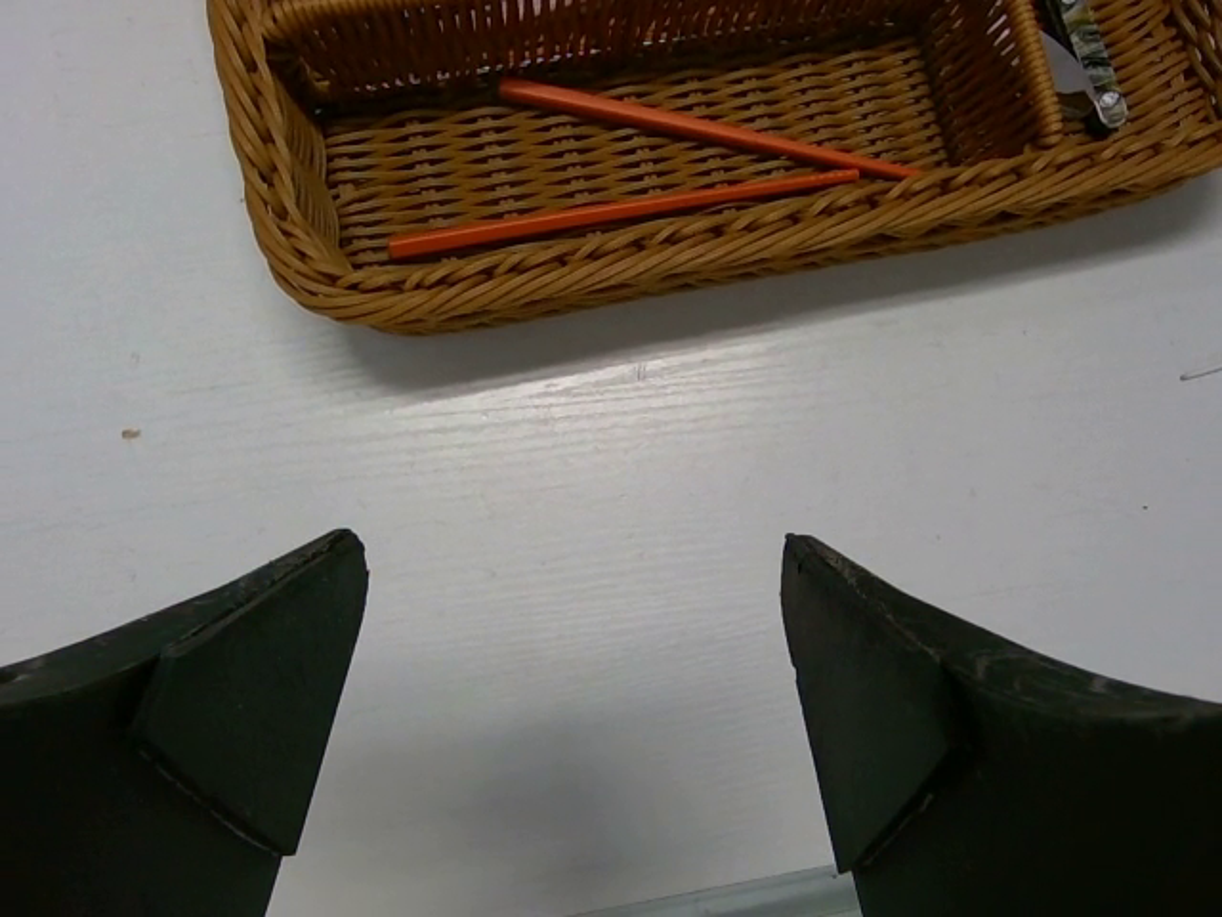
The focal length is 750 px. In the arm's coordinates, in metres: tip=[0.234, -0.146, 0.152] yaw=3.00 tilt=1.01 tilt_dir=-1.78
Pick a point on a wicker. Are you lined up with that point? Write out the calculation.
Wicker: at (371, 132)
Going straight down, the gripper lands at: (549, 552)
Error right in the picture ≈ -0.072 m
Error up in the picture ≈ 0.164 m
Picture right, in the arm's axes = (cos(yaw), sin(yaw)) = (cos(3.00), sin(3.00)) = (-0.990, 0.141)
Picture up, in the arm's axes = (-sin(yaw), cos(yaw)) = (-0.141, -0.990)
Move = error right × picture right + error up × picture up = -0.072 × (-0.990, 0.141) + 0.164 × (-0.141, -0.990) = (0.048, -0.173) m
Goal = tip + move = (0.234, -0.146) + (0.048, -0.173) = (0.282, -0.319) m
Distance to move = √(0.048² + (-0.173)²) = 0.180 m
Lined up (within 0.02 m)? 0.180 ≥ 0.02, so no
